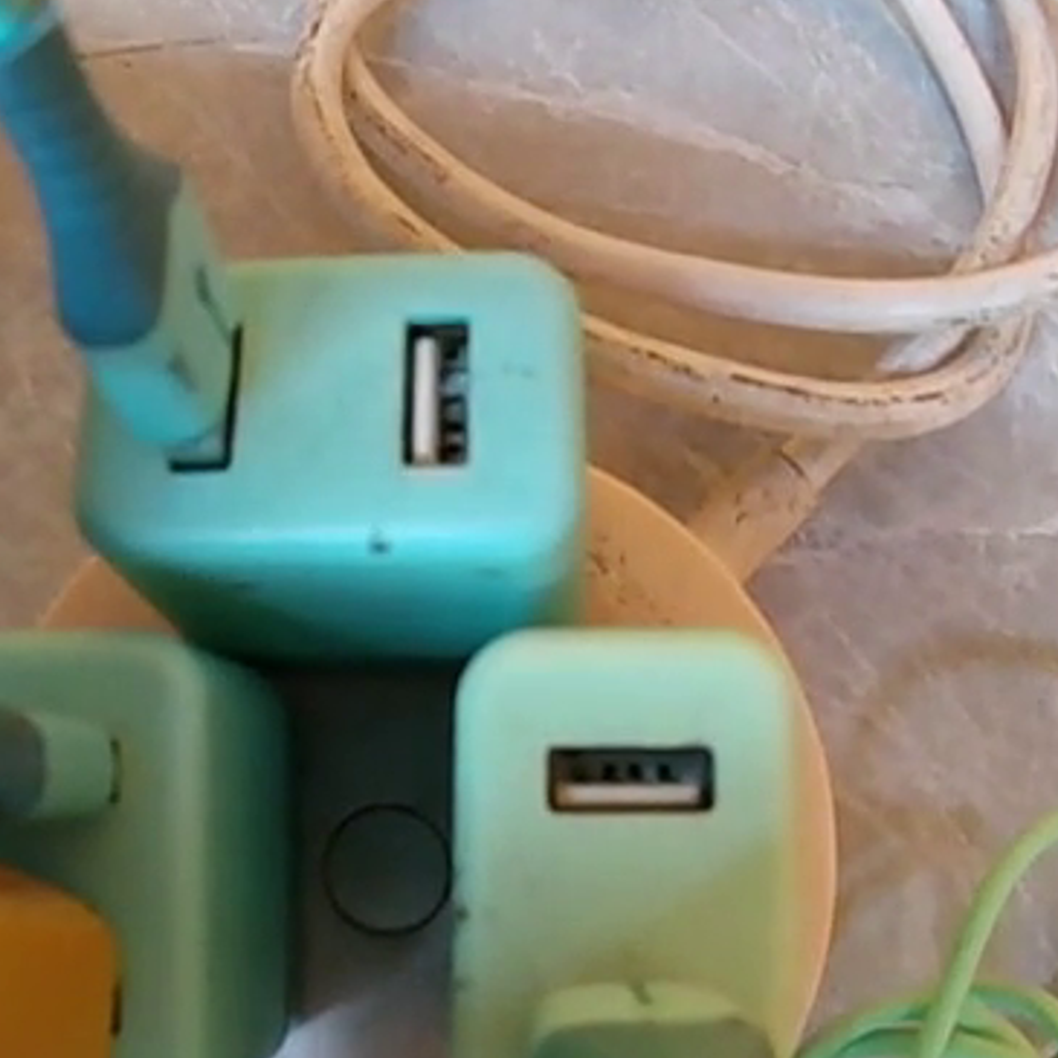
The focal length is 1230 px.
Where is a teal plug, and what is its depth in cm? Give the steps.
Location: (386, 497)
Edges: (78, 465), (582, 453)
Apparent span = √((582 - 78)² + (465 - 453)²) = 504 px
Actual span ≈ 3.8 cm
Distance from the camera = focal length × actual span / apparent span = 1230 × 3.8 / 504 = 9.3 cm
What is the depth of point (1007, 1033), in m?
0.134
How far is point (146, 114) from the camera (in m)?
0.181
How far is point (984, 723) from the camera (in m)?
0.150
